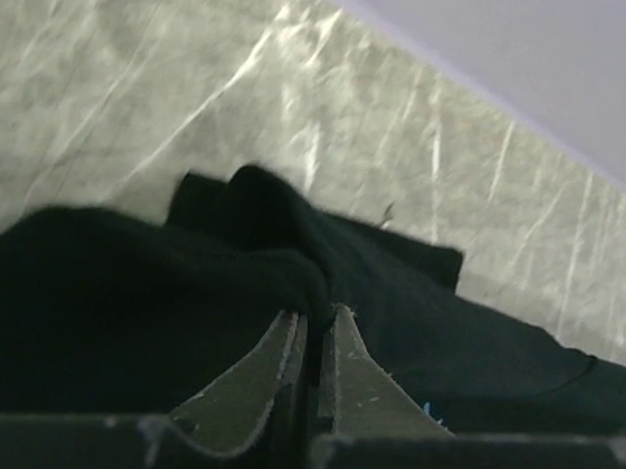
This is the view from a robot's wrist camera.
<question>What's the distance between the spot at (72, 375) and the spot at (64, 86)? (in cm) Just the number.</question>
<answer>9.1</answer>
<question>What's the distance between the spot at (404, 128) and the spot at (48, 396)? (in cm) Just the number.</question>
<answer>21.7</answer>
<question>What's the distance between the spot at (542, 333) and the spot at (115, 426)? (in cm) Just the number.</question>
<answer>43.6</answer>
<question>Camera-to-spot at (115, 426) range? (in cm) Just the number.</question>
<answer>3.4</answer>
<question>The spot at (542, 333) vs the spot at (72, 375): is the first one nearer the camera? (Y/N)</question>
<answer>N</answer>
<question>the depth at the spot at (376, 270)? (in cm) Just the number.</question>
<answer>28.5</answer>
